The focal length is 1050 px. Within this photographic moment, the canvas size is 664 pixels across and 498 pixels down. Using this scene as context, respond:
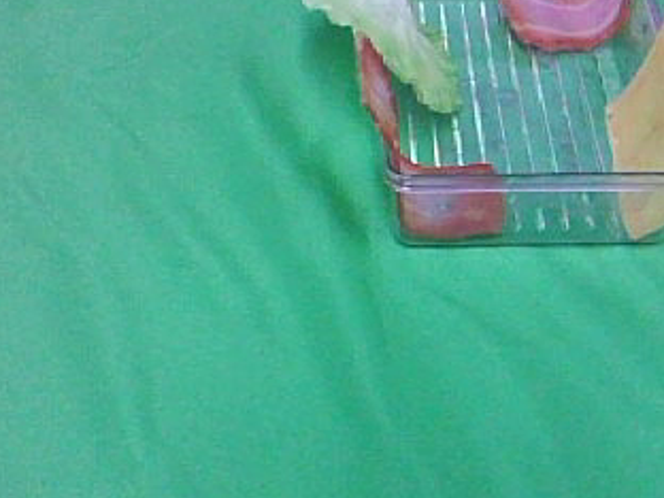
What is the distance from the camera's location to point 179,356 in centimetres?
42.4

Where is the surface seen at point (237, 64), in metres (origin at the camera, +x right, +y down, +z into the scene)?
(-0.048, -0.093, 0.532)

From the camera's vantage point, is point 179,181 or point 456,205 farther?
point 179,181

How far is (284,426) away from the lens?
404 millimetres

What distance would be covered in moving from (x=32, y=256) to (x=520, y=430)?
218mm

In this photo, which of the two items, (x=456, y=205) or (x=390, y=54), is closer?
(x=456, y=205)

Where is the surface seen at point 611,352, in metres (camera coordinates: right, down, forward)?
(0.113, 0.042, 0.424)

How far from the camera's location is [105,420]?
40.6 cm

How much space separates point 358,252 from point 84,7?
21.9cm

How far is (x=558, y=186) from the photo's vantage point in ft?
1.395

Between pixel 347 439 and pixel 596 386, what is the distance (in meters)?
0.101

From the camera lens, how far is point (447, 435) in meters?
0.400

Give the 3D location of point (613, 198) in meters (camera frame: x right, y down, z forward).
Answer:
(0.118, -0.021, 0.435)

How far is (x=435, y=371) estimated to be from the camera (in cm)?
41.8

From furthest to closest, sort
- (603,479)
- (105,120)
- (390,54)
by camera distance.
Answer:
(105,120), (390,54), (603,479)

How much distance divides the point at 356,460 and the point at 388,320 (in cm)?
6.5

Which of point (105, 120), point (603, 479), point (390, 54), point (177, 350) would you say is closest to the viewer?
point (603, 479)

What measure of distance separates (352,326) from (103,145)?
0.155m

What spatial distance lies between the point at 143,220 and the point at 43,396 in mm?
93

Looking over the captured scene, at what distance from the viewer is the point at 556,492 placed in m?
0.386

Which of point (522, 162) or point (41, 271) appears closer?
point (41, 271)

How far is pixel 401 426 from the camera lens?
403mm

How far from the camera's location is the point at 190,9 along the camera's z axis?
0.559 meters
